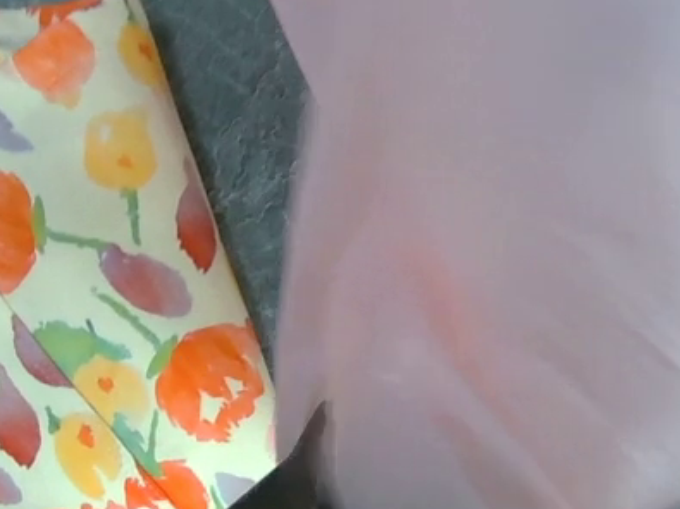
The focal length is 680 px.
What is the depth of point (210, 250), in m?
0.245
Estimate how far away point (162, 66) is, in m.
0.241
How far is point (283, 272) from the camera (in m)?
0.272
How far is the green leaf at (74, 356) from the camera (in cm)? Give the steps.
True size ~ 1.8 cm
Edge pixels: (67, 374), (87, 330)
Size in pixels = sqrt((87 - 67)**2 + (374 - 330)**2) = 48 px
Depth = focal length * true size / size in pixels = 680 * 1.8 / 48 = 25.5 cm
